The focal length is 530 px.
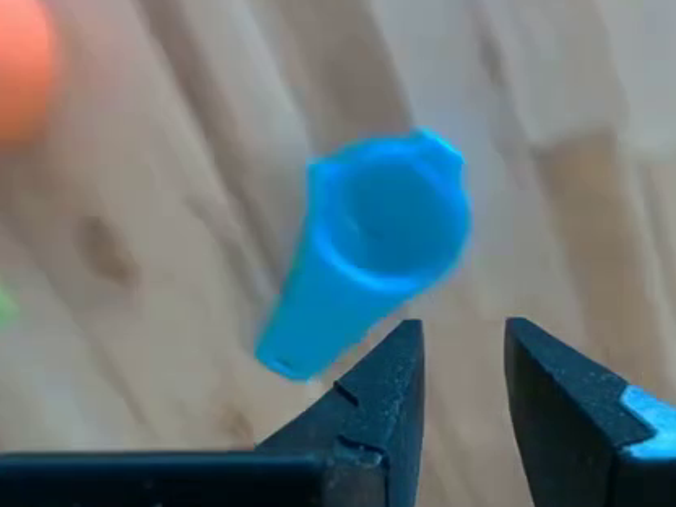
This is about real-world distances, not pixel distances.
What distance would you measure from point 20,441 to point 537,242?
0.28 metres

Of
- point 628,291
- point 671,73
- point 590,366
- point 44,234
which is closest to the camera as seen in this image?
point 590,366

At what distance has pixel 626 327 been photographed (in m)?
0.24

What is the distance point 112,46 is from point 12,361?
15.9 cm

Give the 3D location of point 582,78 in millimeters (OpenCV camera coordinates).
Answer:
(105, -75, 213)

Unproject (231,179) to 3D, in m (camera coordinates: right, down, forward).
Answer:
(-0.046, -0.033, 0.243)

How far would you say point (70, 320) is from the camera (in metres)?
0.27

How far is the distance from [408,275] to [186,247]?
0.343 feet

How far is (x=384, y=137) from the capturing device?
0.23m

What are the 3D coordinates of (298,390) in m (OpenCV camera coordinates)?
(-0.019, 0.068, 0.269)

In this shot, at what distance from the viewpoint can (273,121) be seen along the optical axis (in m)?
0.23

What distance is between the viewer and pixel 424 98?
223 millimetres

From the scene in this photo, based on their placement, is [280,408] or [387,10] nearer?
[387,10]

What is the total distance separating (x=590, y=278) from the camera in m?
0.24

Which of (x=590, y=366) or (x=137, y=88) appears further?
(x=137, y=88)

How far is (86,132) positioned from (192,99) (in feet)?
0.16

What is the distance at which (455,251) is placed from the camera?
208 mm

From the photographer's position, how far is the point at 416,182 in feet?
0.67

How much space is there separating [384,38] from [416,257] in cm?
9.2

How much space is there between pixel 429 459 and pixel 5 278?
8.73 inches

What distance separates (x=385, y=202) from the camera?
21.3cm

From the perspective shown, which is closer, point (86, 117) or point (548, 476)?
point (548, 476)

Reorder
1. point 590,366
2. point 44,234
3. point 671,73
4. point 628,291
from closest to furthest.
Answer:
point 590,366
point 671,73
point 628,291
point 44,234
